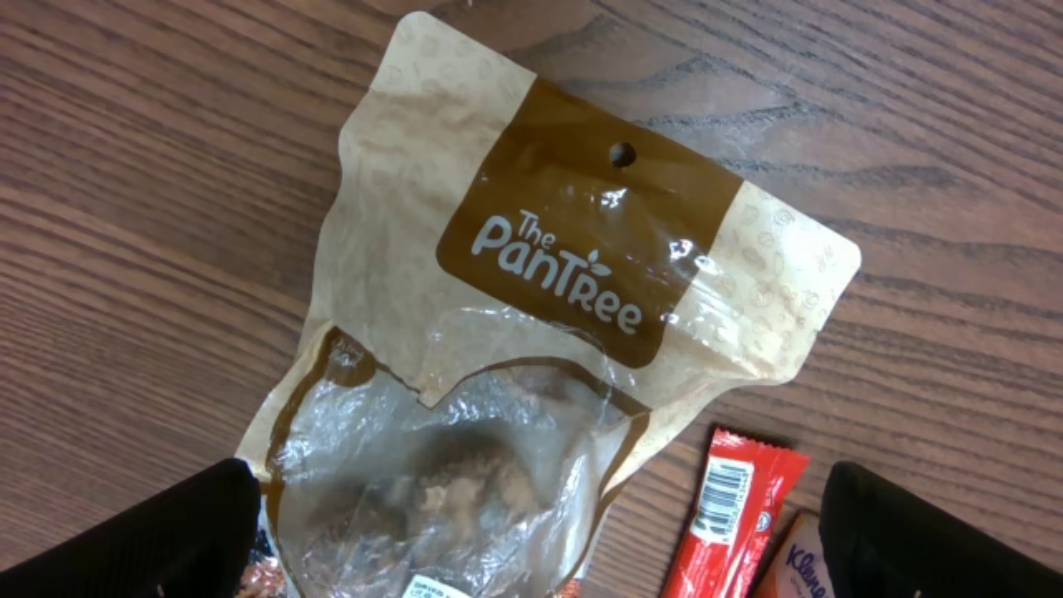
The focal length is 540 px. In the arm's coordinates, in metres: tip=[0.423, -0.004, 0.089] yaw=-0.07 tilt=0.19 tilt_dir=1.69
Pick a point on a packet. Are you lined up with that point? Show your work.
Packet: pixel (754, 470)
Going straight down, the gripper lands at: (538, 355)
Offset right in the picture ≈ 0.076 m
Offset up in the picture ≈ -0.049 m
Picture right, in the arm's axes = (cos(yaw), sin(yaw)) = (cos(-0.07), sin(-0.07)) = (0.998, -0.070)
Picture up, in the arm's axes = (-sin(yaw), cos(yaw)) = (0.070, 0.998)
Move = offset right * picture right + offset up * picture up = 0.076 * (0.998, -0.070) + (-0.049) * (0.070, 0.998) = (0.072, -0.054) m
New position = tip + move = (0.423, -0.004) + (0.072, -0.054) = (0.495, -0.058) m
Distance to move = sqrt(0.072^2 + (-0.054)^2) = 0.090 m
Lined up (within 0.02 m)? 0.090 >= 0.02, so no
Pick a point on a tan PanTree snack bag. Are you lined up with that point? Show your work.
Tan PanTree snack bag: pixel (570, 283)
Going straight down, the gripper lands at: (538, 355)
Offset right in the picture ≈ 0.010 m
Offset up in the picture ≈ 0.022 m
Picture right, in the arm's axes = (cos(yaw), sin(yaw)) = (cos(-0.07), sin(-0.07)) = (0.998, -0.070)
Picture up, in the arm's axes = (-sin(yaw), cos(yaw)) = (0.070, 0.998)
Move = offset right * picture right + offset up * picture up = 0.010 * (0.998, -0.070) + 0.022 * (0.070, 0.998) = (0.012, 0.021) m
New position = tip + move = (0.423, -0.004) + (0.012, 0.021) = (0.435, 0.017) m
Distance to move = sqrt(0.012^2 + 0.021^2) = 0.024 m
Lined up (within 0.02 m)? 0.024 >= 0.02, so no
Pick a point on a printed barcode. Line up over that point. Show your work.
Printed barcode: pixel (724, 489)
Going straight down, the gripper lands at: (538, 355)
Offset right in the picture ≈ 0.066 m
Offset up in the picture ≈ -0.056 m
Picture right, in the arm's axes = (cos(yaw), sin(yaw)) = (cos(-0.07), sin(-0.07)) = (0.998, -0.070)
Picture up, in the arm's axes = (-sin(yaw), cos(yaw)) = (0.070, 0.998)
Move = offset right * picture right + offset up * picture up = 0.066 * (0.998, -0.070) + (-0.056) * (0.070, 0.998) = (0.062, -0.061) m
New position = tip + move = (0.423, -0.004) + (0.062, -0.061) = (0.485, -0.065) m
Distance to move = sqrt(0.062^2 + (-0.061)^2) = 0.087 m
Lined up before the move (within 0.02 m)? 0.087 >= 0.02, so no
